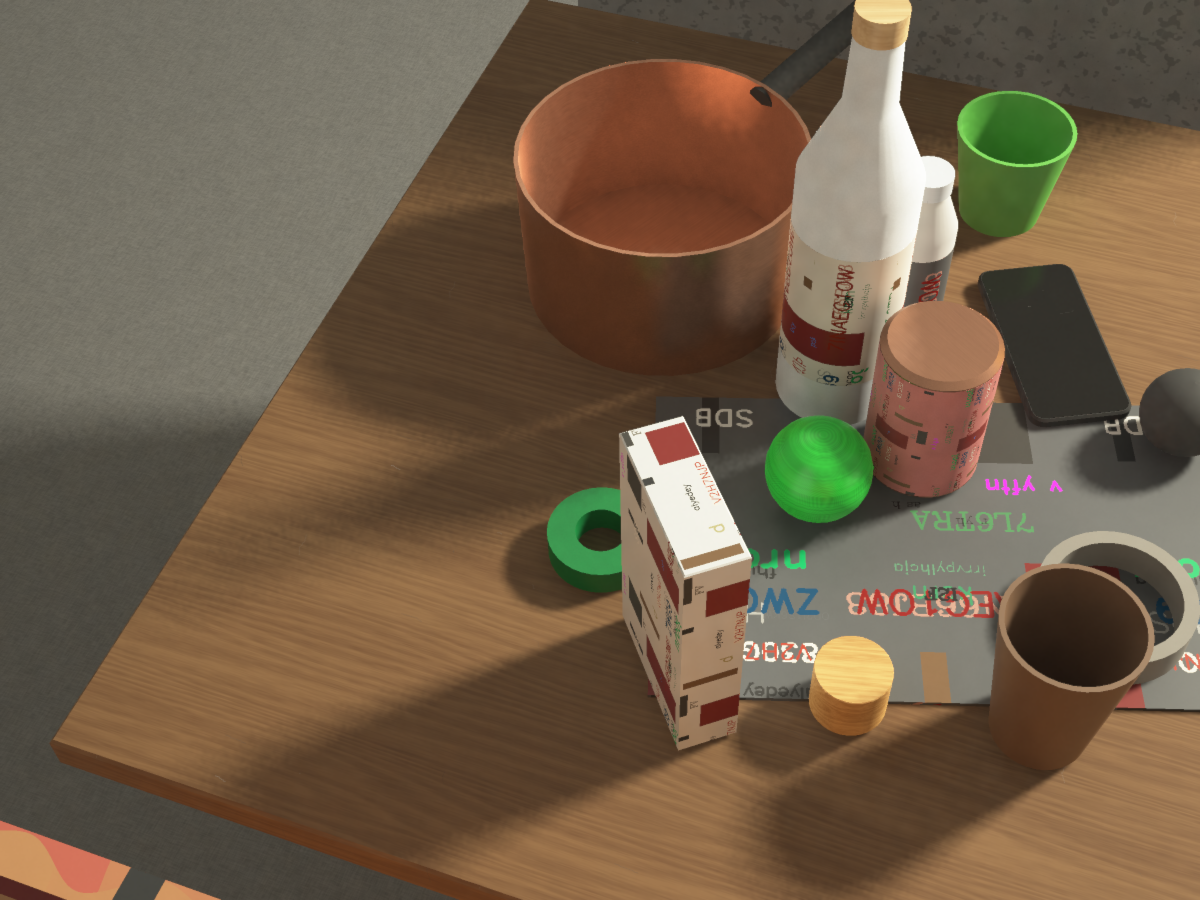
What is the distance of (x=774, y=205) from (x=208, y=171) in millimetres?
1358

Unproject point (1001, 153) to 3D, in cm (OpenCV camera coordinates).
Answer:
(29.8, -22.0, 119.2)

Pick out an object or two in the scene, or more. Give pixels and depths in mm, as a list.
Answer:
- ball (819, 469): 964 mm
- can (932, 397): 945 mm

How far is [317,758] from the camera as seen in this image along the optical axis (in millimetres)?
918

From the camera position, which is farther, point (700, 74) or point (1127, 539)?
point (700, 74)

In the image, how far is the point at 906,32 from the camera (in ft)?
2.811

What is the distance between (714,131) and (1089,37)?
1.348 feet

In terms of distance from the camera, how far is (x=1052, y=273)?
113.6 cm

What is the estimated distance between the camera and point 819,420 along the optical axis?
0.983m

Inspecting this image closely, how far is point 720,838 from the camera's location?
88.2 centimetres

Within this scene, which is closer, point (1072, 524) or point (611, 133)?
point (1072, 524)

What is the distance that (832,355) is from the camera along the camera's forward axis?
1.011 metres

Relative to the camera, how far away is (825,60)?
1.128 meters

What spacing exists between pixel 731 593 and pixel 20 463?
1.410 m

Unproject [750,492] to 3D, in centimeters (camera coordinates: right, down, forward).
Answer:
(9.6, 2.7, 102.9)

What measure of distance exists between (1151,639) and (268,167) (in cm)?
174.5

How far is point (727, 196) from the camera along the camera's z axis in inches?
47.41
